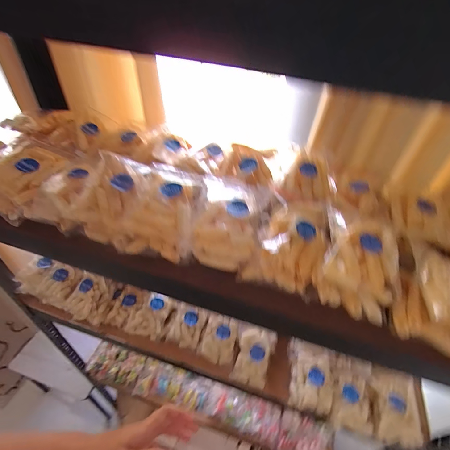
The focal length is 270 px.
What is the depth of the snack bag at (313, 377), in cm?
53.7
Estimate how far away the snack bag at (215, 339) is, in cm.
56.8
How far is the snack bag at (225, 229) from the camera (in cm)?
38.1
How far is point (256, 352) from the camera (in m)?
0.523
